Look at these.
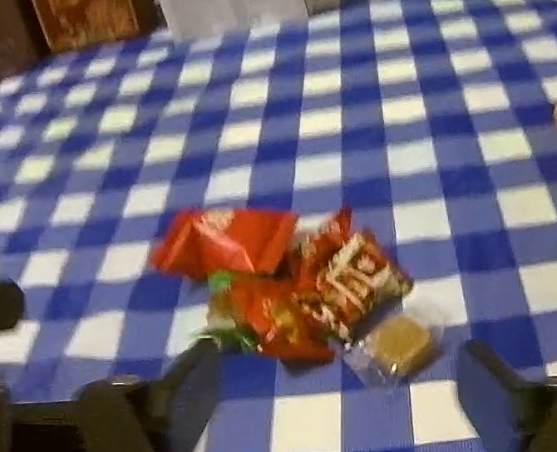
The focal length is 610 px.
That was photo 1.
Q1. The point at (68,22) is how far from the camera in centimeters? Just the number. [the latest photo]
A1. 60.0

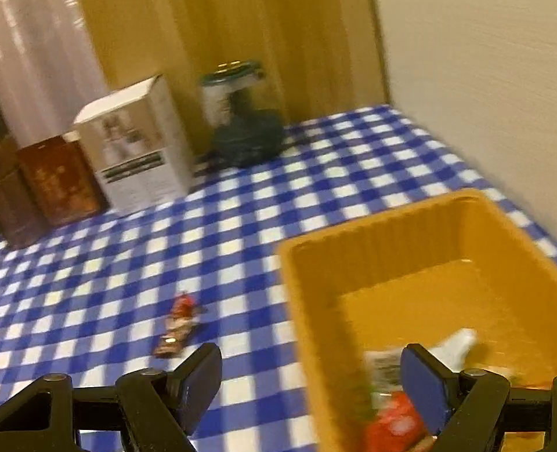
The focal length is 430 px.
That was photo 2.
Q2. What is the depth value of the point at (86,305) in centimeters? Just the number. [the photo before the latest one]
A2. 32.7

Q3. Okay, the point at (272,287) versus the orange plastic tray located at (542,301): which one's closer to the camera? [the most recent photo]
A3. orange plastic tray located at (542,301)

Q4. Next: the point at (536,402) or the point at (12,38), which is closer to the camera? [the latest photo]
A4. point at (536,402)

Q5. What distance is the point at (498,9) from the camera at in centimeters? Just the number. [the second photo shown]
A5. 38.7

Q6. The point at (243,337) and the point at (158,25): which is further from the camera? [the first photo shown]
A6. point at (158,25)

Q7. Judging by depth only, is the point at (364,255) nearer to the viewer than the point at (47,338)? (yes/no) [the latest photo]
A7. yes

